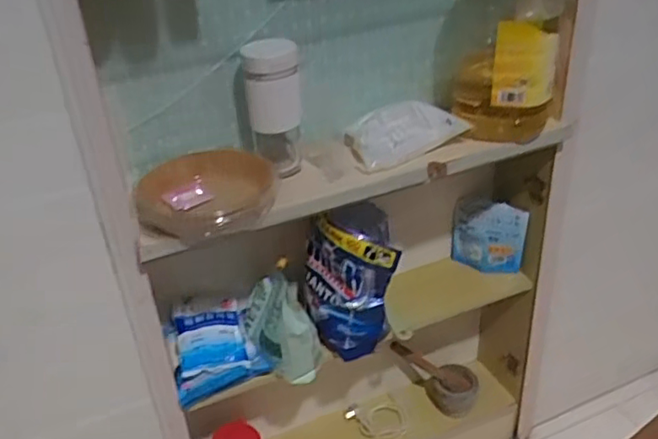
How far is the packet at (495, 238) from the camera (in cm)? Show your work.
Edges: (451, 231), (527, 231)
Physical size ~ 14.9 cm
Size in pixels = 527 - 451 = 76 px
Focal length ~ 590 px
Depth = focal length * physical size / size in pixels = 590 * 14.9 / 76 = 115.7 cm
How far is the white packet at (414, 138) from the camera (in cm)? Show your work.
Edges: (359, 168), (464, 119)
Physical size ~ 17.9 cm
Size in pixels = sqrt((464 - 359)**2 + (168 - 119)**2) = 116 px
Depth = focal length * physical size / size in pixels = 590 * 17.9 / 116 = 91.0 cm
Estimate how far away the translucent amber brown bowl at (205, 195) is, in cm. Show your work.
Edges: (136, 213), (277, 173)
Physical size ~ 21.3 cm
Size in pixels = sqrt((277 - 136)**2 + (213 - 173)**2) = 147 px
Depth = focal length * physical size / size in pixels = 590 * 21.3 / 147 = 85.5 cm
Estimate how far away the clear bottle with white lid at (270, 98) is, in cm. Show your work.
Edges: (267, 38), (284, 177)
Physical size ~ 21.4 cm
Size in pixels = sqrt((284 - 267)**2 + (177 - 38)**2) = 140 px
Depth = focal length * physical size / size in pixels = 590 * 21.4 / 140 = 90.2 cm
